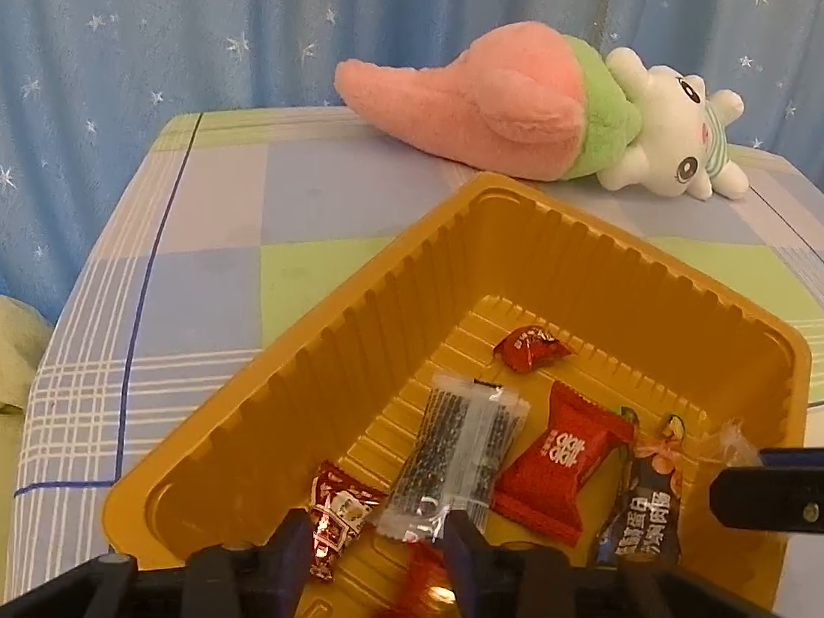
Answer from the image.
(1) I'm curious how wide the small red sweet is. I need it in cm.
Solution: Approximately 3.1 cm.
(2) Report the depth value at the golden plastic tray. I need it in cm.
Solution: Approximately 29.2 cm.
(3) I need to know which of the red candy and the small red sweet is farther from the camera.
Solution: The small red sweet.
